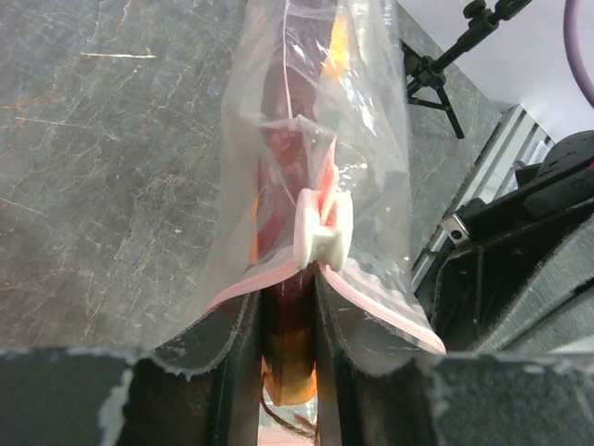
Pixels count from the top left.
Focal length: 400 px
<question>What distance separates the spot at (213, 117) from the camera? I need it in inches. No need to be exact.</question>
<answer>17 inches</answer>
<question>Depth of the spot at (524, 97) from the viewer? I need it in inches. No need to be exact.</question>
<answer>24 inches</answer>
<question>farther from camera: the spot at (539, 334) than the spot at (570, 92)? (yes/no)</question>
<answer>no</answer>
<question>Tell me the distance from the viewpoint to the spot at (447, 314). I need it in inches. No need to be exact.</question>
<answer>8 inches</answer>
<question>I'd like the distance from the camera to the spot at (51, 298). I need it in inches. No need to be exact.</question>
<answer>13 inches</answer>
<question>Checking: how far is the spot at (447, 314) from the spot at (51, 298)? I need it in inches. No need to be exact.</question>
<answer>12 inches</answer>
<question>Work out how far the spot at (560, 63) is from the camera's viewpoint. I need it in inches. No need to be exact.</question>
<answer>22 inches</answer>
